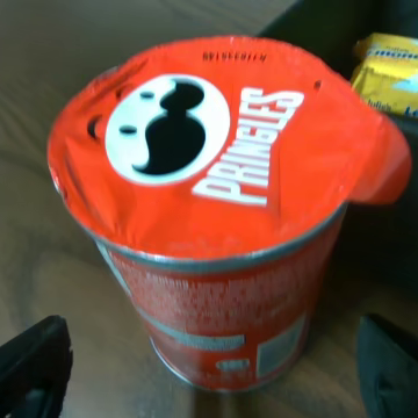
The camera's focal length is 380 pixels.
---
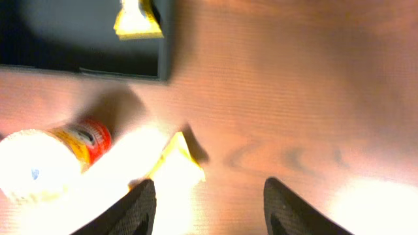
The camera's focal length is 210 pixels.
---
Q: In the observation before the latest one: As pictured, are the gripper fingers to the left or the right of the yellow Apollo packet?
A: left
